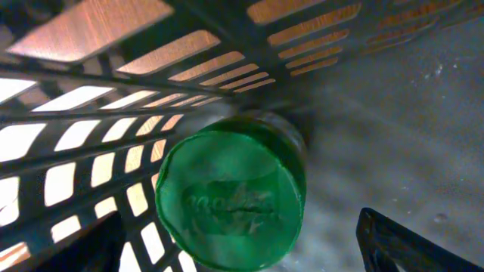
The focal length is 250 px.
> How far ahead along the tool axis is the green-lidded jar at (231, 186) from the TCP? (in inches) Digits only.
0.5
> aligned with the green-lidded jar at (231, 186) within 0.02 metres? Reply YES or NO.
YES
